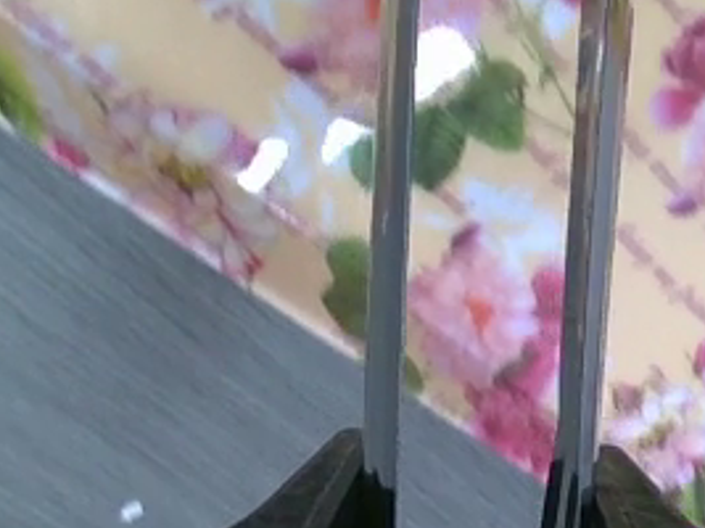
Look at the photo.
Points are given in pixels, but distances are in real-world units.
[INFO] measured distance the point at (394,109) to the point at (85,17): 5 centimeters
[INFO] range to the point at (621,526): 10 centimeters
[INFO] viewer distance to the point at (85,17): 18 centimeters
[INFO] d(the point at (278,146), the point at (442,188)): 3 centimeters
